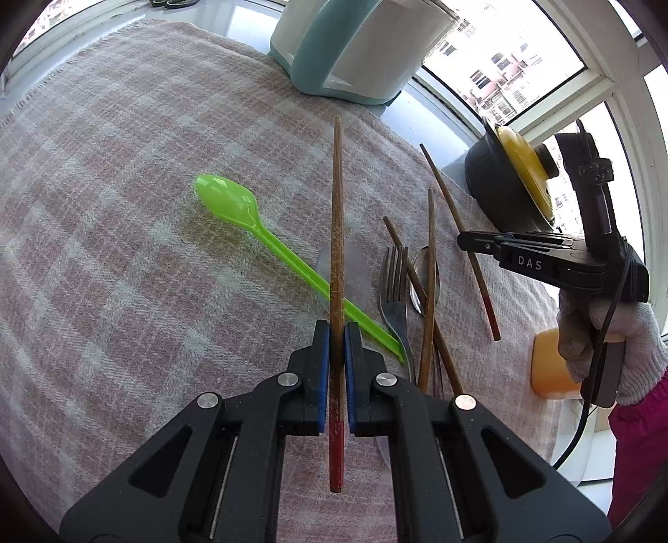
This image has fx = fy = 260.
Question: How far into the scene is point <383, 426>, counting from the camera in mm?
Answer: Point <383, 426> sits about 64 mm away.

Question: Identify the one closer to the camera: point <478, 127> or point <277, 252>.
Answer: Point <277, 252> is nearer.

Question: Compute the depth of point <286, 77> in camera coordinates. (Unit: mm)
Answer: 203 mm from the camera.

